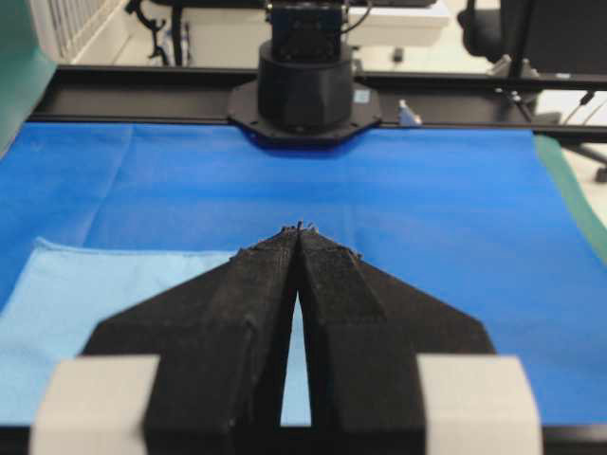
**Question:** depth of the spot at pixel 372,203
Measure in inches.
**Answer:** Seen from the camera, the spot at pixel 372,203 lies at a depth of 25 inches.

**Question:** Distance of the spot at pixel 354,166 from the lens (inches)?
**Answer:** In camera coordinates, the spot at pixel 354,166 has a depth of 28 inches.

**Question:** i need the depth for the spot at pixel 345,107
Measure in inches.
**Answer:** The depth of the spot at pixel 345,107 is 30 inches.

